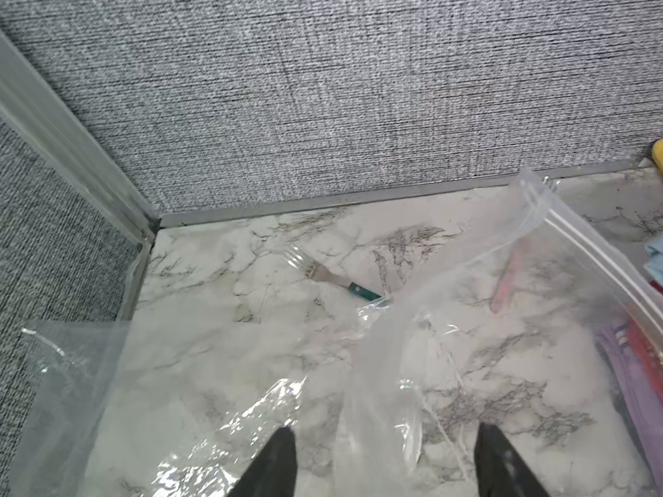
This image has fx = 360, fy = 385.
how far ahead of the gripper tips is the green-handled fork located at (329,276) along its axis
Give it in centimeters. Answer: 34
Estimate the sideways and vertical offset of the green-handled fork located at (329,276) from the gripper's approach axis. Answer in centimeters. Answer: left 7 and down 17
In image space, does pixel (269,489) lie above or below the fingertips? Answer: below
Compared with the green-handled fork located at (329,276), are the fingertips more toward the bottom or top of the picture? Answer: bottom
